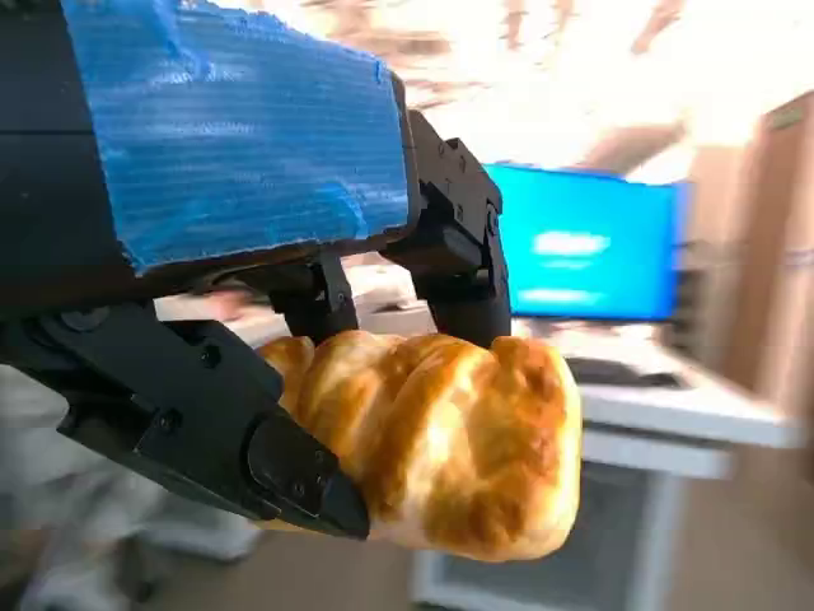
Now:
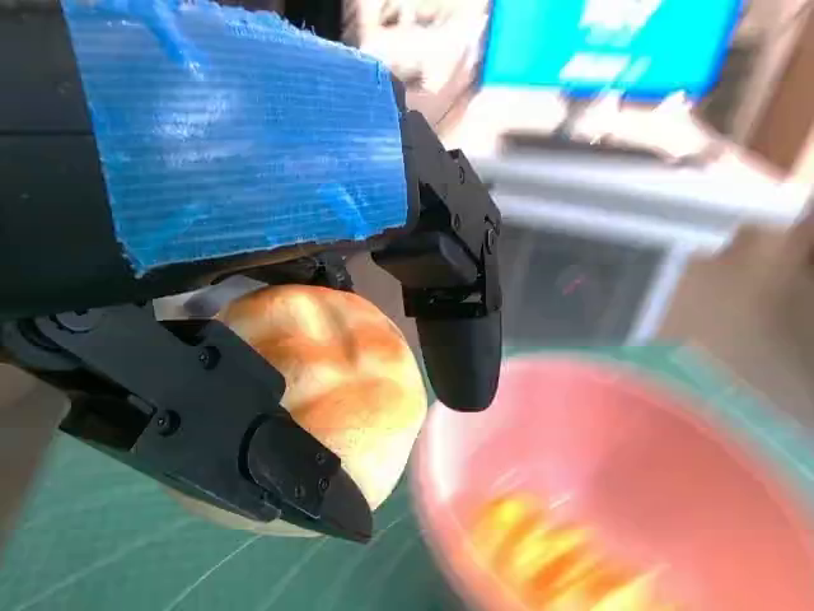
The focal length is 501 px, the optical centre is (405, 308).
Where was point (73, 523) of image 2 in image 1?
out of view
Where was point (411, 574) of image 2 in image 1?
out of view
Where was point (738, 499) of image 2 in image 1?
out of view
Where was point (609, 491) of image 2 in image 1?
out of view
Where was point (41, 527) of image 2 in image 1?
out of view
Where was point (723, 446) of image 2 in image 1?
out of view
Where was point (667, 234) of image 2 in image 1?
[653, 454]
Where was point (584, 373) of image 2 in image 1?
out of view
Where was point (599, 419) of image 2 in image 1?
out of view
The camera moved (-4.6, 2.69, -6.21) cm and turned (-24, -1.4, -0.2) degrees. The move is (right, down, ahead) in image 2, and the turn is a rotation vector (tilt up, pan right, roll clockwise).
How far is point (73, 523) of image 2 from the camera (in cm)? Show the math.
In image 1: out of view, so can't triangulate
Depth by eye ≈ 29.6 cm
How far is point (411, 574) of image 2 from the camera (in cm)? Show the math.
In image 1: out of view, so can't triangulate
Depth by eye ≈ 29.4 cm
